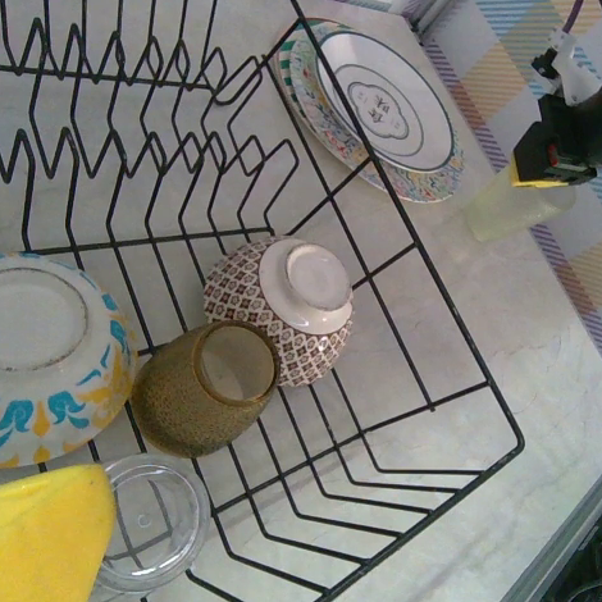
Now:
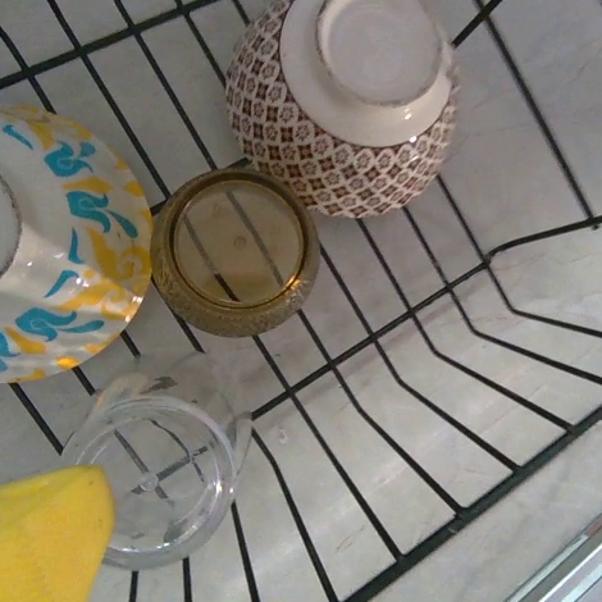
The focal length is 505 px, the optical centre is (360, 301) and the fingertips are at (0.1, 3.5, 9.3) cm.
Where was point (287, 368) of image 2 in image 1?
[214, 492]
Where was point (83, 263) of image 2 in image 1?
[106, 368]
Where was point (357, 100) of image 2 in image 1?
[304, 303]
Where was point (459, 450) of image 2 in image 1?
[332, 566]
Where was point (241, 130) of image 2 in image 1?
[213, 312]
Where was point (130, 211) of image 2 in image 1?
[130, 348]
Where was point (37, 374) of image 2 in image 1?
[14, 459]
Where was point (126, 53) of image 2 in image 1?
[143, 252]
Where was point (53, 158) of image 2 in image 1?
[105, 297]
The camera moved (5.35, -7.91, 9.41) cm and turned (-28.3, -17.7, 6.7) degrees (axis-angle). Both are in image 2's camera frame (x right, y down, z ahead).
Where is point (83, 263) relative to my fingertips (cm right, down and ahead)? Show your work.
Match in image 1: (106, 368)
Lens distortion: small
Corrected for the turn = (106, 368) rotated by (28.3, 17.7, -6.7) degrees = (270, 134)
Parallax in x = 270 - 83 = 187 px
Pixels from centre = 270 - 360 = -90 px
Depth = (focal length * move right - pixels from centre * move ahead) / parallax = (505 * 5.35 - (-90) * 9.41) / 187 = (2701.75 - (-846.9)) / 187 = 3548.65 / 187 = 19.0 cm
Right of the camera = (x - centre x) * depth / focal length = (83 - 360) * 19.0 / 505 = -10.4 cm
Down from the camera = (y - centre y) * depth / focal length = (263 - 301) * 19.0 / 505 = -1.4 cm
Offset = (right, down, depth) - fingertips = (-10.4, -1.4, 19.0) - (0.1, 3.5, 9.3) = (-10.5, -4.9, 9.7) cm
Is that point where the fingertips would close? no
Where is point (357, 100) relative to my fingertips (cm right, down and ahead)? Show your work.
Match in image 1: (304, 303)
Lens distortion: small
Corrected for the turn = (304, 303) rotated by (28.3, 17.7, -6.7) degrees = (452, 26)
Parallax in x = 452 - 357 = 95 px
Pixels from centre = 452 - 360 = 92 px
Depth = (focal length * move right - pixels from centre * move ahead) / parallax = (505 * 5.35 - 92 * 9.41) / 95 = (2701.75 - 865.72) / 95 = 1836.03 / 95 = 19.3 cm
Right of the camera = (x - centre x) * depth / focal length = (357 - 360) * 19.3 / 505 = -0.1 cm
Down from the camera = (y - centre y) * depth / focal length = (100 - 301) * 19.3 / 505 = -7.7 cm
Offset = (right, down, depth) - fingertips = (-0.1, -7.7, 19.3) - (0.1, 3.5, 9.3) = (-0.2, -11.2, 10.0) cm
Is that point where the fingertips would close? no
